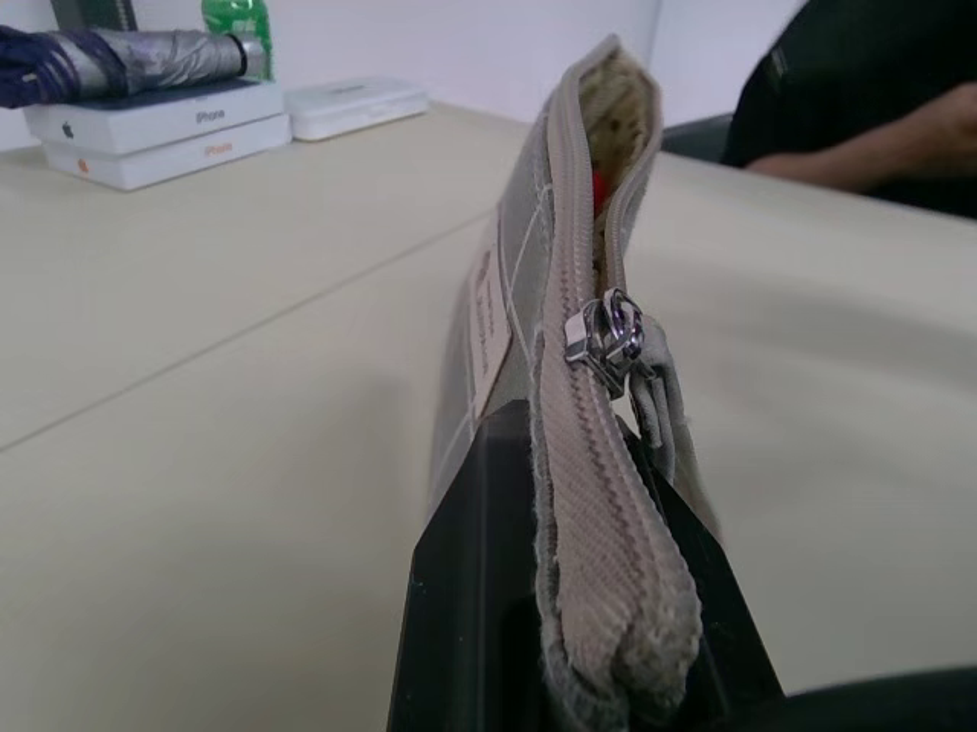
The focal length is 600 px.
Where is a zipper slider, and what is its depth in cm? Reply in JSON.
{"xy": [605, 334], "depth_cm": 7.6}
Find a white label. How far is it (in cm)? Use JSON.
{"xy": [490, 357], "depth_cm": 12.3}
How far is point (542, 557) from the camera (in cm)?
6.1
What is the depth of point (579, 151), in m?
0.115
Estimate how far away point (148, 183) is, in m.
0.447
